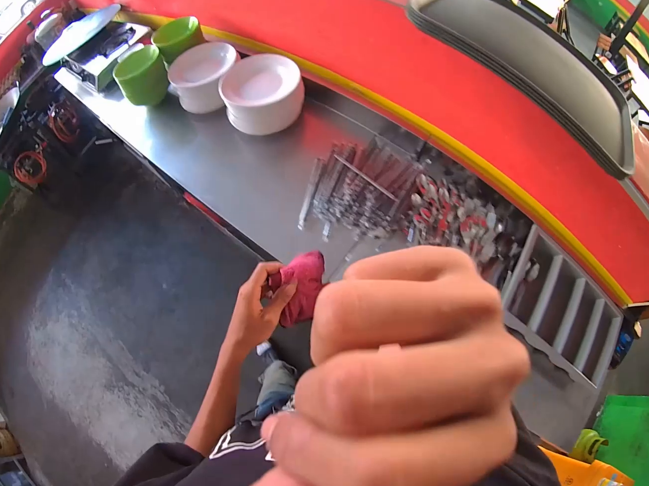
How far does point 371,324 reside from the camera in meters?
0.069

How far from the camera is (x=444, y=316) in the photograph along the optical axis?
0.237 feet

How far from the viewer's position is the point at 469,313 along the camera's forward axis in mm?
74

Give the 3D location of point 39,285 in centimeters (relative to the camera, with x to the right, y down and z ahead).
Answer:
(-208.5, 29.9, 146.6)

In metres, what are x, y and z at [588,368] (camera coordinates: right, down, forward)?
(0.768, 0.359, 0.573)

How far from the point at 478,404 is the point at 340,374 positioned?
0.036m

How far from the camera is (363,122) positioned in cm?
88.0

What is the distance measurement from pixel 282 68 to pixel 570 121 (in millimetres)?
746

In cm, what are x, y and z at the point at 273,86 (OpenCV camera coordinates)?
(-14.2, -44.0, 76.3)

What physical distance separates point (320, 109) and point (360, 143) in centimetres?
22.0

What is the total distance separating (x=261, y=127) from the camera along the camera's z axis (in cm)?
78.4

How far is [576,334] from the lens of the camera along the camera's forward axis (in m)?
0.598

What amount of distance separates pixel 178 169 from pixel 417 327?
1014 mm

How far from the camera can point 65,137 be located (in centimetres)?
141.1

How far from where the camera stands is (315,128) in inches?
35.22

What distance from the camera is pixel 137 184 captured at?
5.555 ft
